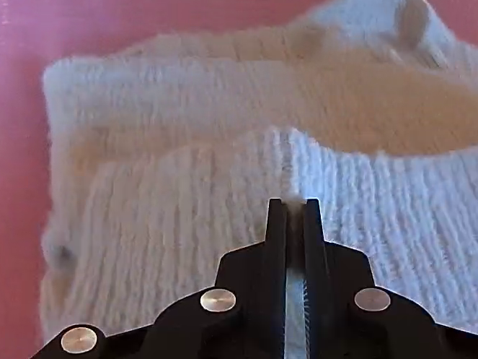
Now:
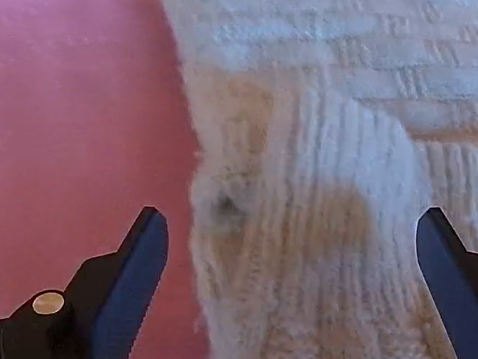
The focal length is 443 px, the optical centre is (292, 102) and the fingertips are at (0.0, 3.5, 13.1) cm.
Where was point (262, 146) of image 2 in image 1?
[89, 211]
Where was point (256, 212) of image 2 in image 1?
[81, 257]
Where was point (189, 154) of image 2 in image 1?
[44, 213]
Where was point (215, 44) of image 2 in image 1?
[72, 129]
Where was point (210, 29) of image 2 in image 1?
[70, 117]
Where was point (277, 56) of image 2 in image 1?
[118, 139]
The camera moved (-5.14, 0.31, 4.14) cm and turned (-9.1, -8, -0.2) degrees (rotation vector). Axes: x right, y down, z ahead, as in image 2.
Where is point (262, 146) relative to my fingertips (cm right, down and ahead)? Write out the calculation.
In image 1: (89, 211)
Lens distortion: too large to triangulate
Depth ≈ 15.5 cm
Right of the camera = (x − centre x) × depth / focal length = (262 − 292) × 15.5 / 443 = -1.0 cm
Down from the camera = (y − centre y) × depth / focal length = (146 − 102) × 15.5 / 443 = 1.5 cm
Offset = (right, down, depth) − fingertips = (-1.0, 1.5, 15.5) − (0.0, 3.5, 13.1) = (-1.0, -2.0, 2.4) cm
Between the fingers? no
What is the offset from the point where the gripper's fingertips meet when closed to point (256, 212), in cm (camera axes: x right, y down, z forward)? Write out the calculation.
In image 1: (81, 257)
Lens distortion: too large to triangulate
Depth ≈ 14.3 cm
Right of the camera = (x − centre x) × depth / focal length = (256 − 292) × 14.3 / 443 = -1.2 cm
Down from the camera = (y − centre y) × depth / focal length = (212 − 102) × 14.3 / 443 = 3.6 cm
Offset = (right, down, depth) − fingertips = (-1.2, 3.6, 14.3) − (0.0, 3.5, 13.1) = (-1.2, 0.1, 1.2) cm
Between the fingers? maybe
